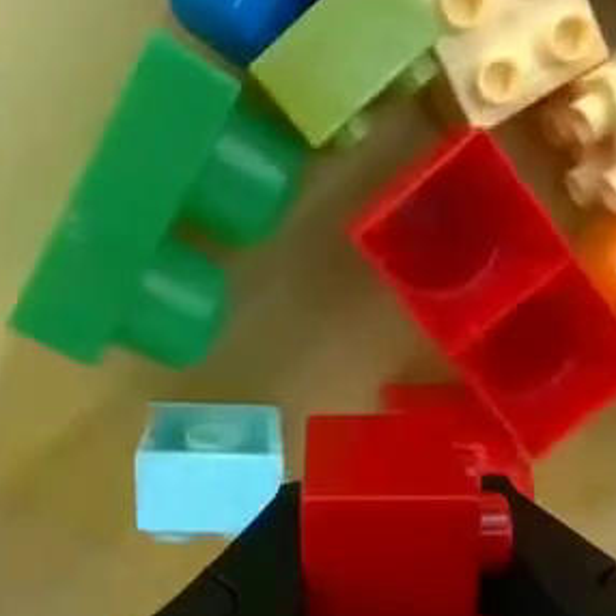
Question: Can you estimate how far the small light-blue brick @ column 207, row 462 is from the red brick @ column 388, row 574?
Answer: 8.3 cm

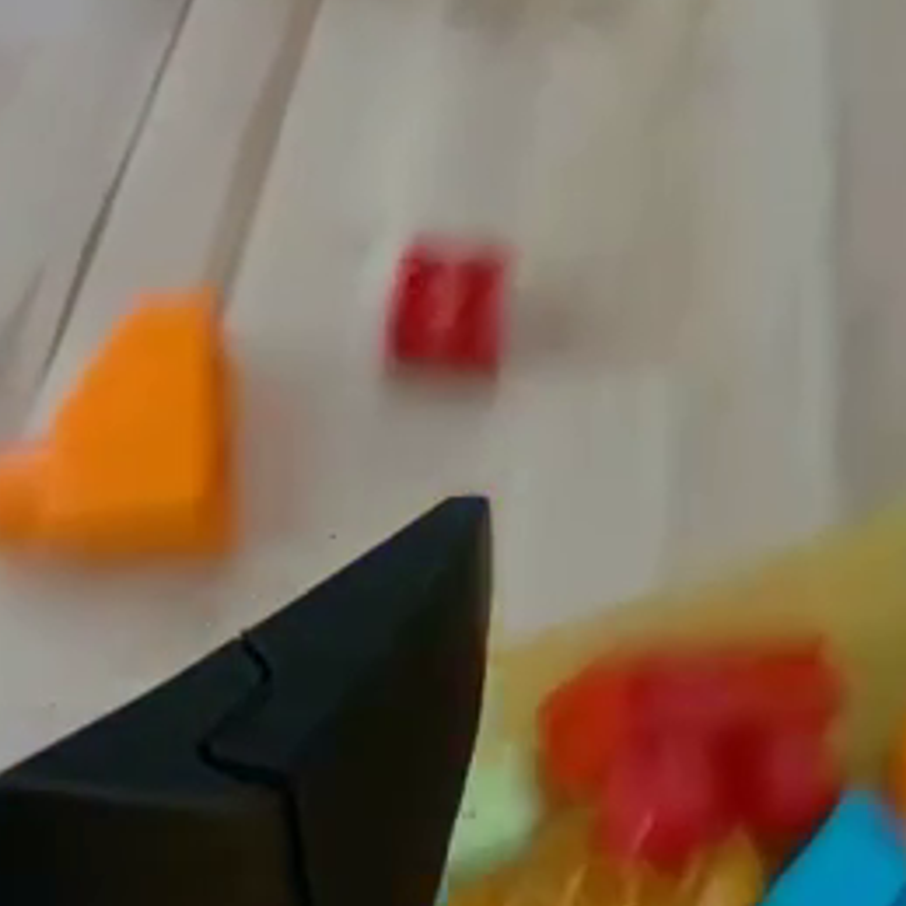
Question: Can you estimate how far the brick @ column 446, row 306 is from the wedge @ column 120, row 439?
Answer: 8.9 cm

